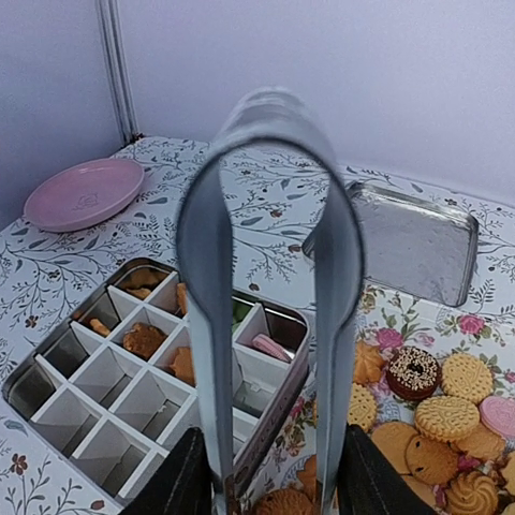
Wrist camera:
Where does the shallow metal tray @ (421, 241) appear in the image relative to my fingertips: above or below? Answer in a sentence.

The shallow metal tray @ (421, 241) appears above the fingertips in the image.

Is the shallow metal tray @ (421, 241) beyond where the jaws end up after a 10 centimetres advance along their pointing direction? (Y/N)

Y

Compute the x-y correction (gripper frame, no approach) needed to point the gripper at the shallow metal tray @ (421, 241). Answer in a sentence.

The sideways and vertical offset from the gripper's axis to the shallow metal tray @ (421, 241) is 18.1 centimetres to the right and 7.2 centimetres down.

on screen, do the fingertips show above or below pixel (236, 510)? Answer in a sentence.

In the picture, the fingertips are above pixel (236, 510).

